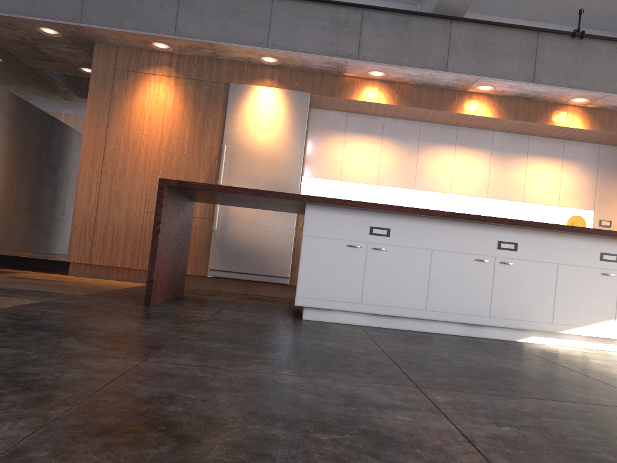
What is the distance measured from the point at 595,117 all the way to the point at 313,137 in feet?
11.5

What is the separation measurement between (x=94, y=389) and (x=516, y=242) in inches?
137

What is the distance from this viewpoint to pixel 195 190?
4111 mm

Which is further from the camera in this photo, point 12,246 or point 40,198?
point 40,198

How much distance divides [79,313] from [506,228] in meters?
3.15

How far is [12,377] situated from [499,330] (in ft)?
11.6

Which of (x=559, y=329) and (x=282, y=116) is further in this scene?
(x=282, y=116)

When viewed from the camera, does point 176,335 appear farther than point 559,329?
No

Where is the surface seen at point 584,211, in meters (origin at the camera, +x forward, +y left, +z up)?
(7.31, -3.48, 0.43)

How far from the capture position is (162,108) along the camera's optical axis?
6225 millimetres

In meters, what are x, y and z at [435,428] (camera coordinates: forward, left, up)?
(1.61, -0.31, -0.56)

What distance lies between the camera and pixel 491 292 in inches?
167

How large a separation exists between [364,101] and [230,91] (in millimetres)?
1585

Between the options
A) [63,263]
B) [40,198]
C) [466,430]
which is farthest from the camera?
[40,198]

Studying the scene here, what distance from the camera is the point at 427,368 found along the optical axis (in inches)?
103

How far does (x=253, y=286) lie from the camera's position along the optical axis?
6.28 m

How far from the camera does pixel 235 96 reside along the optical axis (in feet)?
20.5

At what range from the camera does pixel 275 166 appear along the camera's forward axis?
20.4ft

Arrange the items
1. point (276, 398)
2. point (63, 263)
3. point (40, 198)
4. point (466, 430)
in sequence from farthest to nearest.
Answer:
point (40, 198) → point (63, 263) → point (276, 398) → point (466, 430)

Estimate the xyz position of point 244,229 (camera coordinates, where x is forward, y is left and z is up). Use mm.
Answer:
(6176, 999, 159)

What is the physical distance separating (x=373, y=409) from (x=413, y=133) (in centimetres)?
565

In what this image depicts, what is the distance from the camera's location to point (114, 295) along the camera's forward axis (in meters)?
4.51

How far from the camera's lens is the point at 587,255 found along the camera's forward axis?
4.31 m
